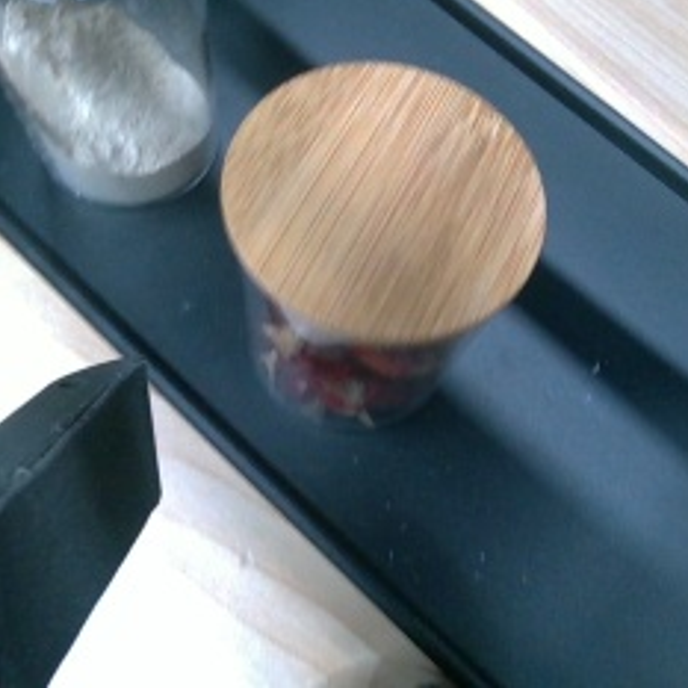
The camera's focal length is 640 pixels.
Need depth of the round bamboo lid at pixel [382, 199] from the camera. 13.3 cm.
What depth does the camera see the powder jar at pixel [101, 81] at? 16.6 cm.
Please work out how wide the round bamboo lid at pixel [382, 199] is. 6.7 cm.
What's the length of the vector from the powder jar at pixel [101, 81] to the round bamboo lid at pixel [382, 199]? 8.9 cm.
